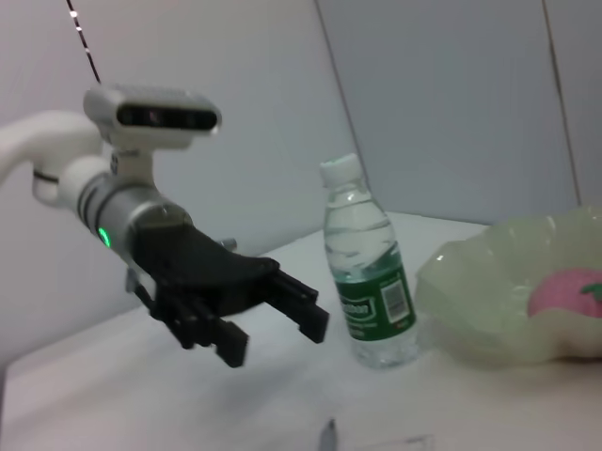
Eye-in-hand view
In standard image coordinates, is the x value of the plate at (490, 302) less than half the image width?
no
Suppose I mirror this picture across its vertical axis. Would the plate at (490, 302) then appear on the left or right?
left
